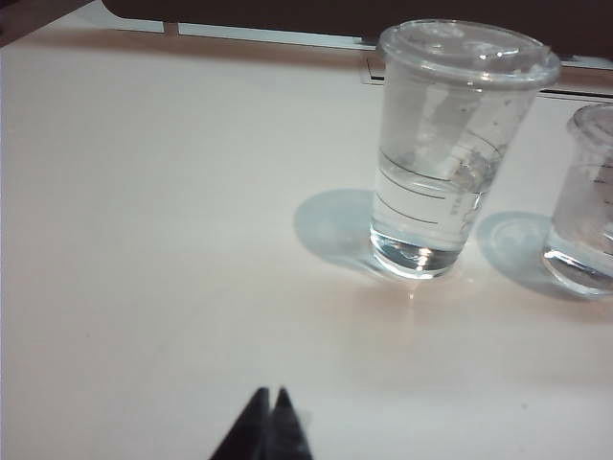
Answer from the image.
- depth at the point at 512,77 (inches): 9
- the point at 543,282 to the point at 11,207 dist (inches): 16
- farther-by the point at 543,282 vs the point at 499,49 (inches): 3
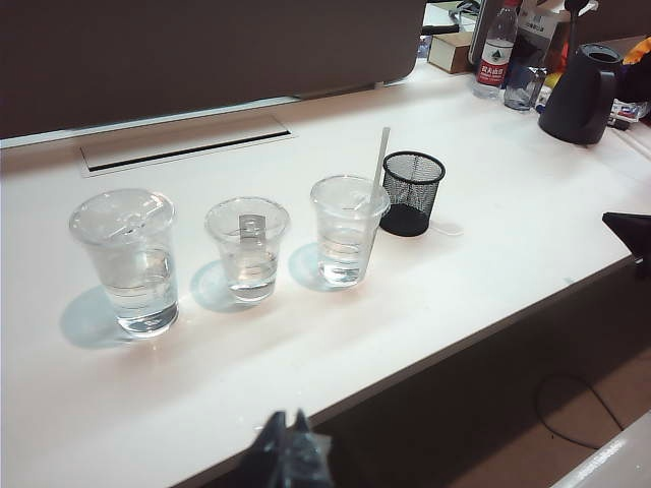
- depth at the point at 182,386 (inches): 19
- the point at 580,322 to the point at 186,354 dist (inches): 61
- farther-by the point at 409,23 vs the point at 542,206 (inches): 12
